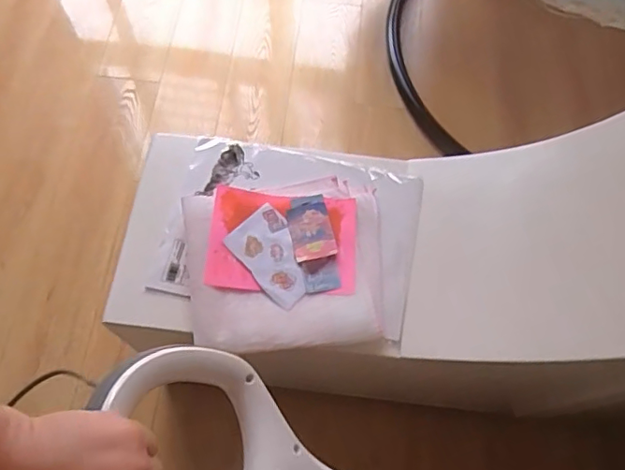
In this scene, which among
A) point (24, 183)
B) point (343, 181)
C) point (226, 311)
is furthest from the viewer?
point (24, 183)

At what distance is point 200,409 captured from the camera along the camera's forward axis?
112.3cm

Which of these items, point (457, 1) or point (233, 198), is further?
point (457, 1)

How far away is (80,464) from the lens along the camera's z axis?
277 mm

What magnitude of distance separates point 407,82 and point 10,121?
3.295 ft

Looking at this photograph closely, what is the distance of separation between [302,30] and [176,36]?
432 mm

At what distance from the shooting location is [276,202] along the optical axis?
792mm

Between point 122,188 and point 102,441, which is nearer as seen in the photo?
point 102,441

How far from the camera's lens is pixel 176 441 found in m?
1.082

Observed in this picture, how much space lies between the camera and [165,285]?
2.474 feet

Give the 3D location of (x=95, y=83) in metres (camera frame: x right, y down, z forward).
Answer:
(-0.559, -0.390, 1.393)

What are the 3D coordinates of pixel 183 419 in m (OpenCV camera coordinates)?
(-0.265, 0.380, 1.114)

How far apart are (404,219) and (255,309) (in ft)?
0.837

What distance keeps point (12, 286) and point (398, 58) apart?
1.064m

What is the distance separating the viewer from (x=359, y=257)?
0.769m

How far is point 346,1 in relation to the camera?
1.550 meters

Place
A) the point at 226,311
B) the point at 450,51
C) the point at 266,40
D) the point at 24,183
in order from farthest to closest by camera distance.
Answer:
the point at 450,51 > the point at 266,40 > the point at 24,183 > the point at 226,311

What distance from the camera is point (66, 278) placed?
122.7 cm

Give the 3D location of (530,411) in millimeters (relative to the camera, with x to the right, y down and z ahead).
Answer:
(403, 327, 1006)

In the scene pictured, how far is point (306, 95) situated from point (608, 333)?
93.0 cm

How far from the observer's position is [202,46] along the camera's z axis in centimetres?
159.2

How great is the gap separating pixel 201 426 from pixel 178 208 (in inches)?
20.71

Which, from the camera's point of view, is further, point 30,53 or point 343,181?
point 30,53
